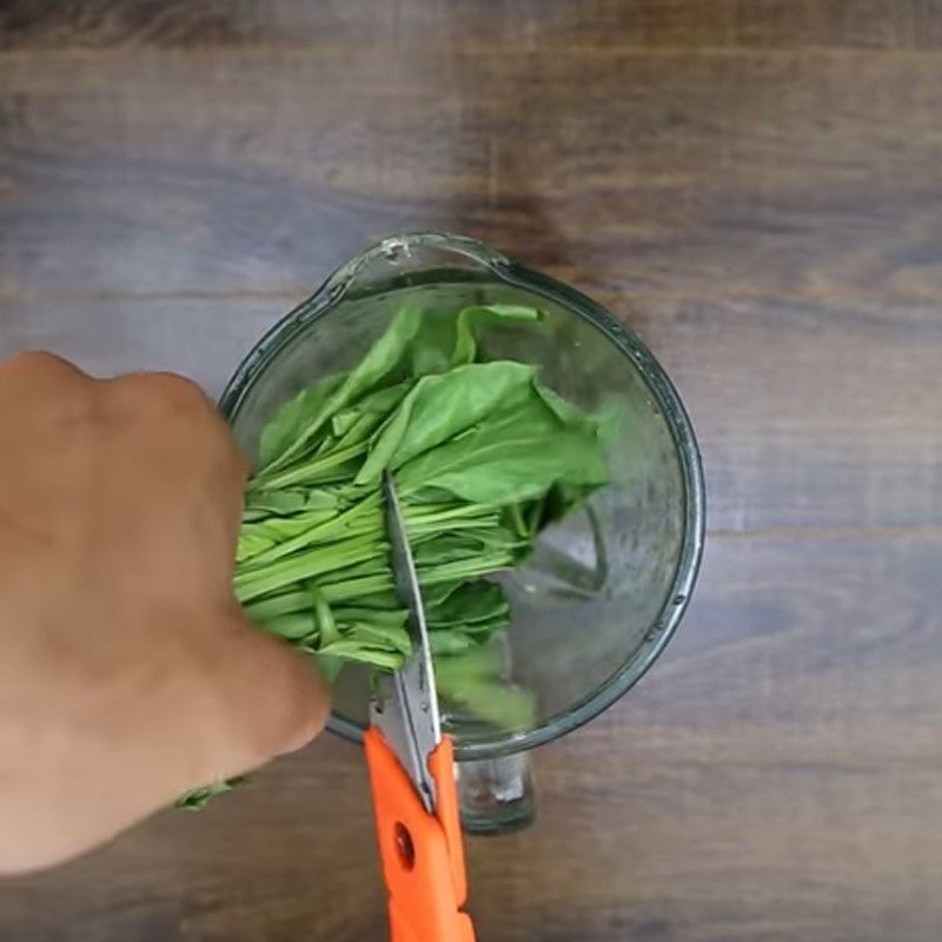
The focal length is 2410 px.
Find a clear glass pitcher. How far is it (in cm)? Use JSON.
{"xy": [578, 558], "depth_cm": 80.7}
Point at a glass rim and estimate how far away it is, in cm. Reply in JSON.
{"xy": [650, 380], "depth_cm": 73.7}
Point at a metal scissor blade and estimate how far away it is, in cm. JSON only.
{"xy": [415, 676], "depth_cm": 69.0}
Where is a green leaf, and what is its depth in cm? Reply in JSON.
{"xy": [512, 455], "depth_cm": 72.0}
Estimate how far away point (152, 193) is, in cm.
85.3
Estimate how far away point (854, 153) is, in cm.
84.6
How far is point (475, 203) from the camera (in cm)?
84.9
